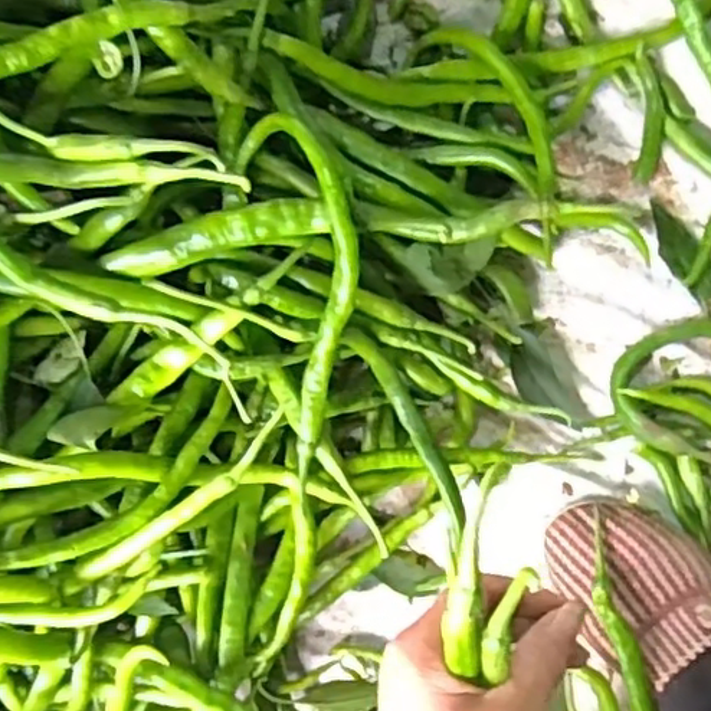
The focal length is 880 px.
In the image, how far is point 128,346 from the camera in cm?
52.0

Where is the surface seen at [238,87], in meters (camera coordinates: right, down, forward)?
(-0.066, -0.150, 0.508)

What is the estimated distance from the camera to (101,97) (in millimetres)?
492

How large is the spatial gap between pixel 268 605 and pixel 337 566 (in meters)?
0.05

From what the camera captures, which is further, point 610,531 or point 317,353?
point 610,531

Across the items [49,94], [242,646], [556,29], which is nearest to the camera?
[49,94]

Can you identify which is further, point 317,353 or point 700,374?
point 700,374

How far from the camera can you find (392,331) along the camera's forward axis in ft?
1.75

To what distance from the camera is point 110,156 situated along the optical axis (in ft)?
1.47

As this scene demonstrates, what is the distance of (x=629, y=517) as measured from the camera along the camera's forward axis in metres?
0.56

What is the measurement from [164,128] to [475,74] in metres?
0.20

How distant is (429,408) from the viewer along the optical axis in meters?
0.59

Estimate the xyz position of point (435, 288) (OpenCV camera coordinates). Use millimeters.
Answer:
(50, -41, 552)

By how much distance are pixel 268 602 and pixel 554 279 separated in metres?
0.29

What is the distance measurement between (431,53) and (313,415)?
0.924 ft

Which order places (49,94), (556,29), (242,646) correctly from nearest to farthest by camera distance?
(49,94) → (242,646) → (556,29)

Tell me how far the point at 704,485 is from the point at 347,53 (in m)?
0.37

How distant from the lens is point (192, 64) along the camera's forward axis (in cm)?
48.6

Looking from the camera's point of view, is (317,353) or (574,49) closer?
(317,353)

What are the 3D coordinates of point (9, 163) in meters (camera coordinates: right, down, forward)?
(-0.169, -0.093, 0.442)

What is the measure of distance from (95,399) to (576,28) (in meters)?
0.39

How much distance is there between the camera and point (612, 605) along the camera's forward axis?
0.53 metres

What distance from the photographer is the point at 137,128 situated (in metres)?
0.56
